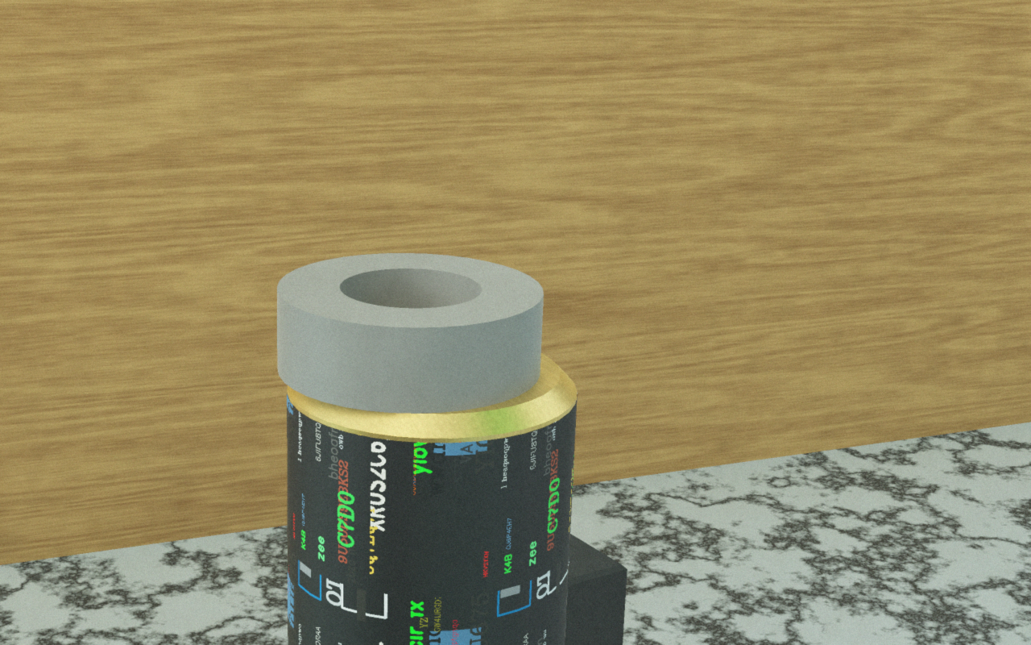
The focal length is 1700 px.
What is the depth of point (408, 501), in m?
0.360
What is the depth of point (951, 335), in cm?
372.2
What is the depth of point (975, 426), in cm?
382.6
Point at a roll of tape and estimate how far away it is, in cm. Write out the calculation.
Pixel: (409, 343)
Edges: (277, 333), (541, 333)
Span in the image = 541 - 277 = 264 px
Physical span ≈ 5.8 cm
Distance = focal length * physical span / span in the image = 1700 * 5.8 / 264 = 37.3 cm
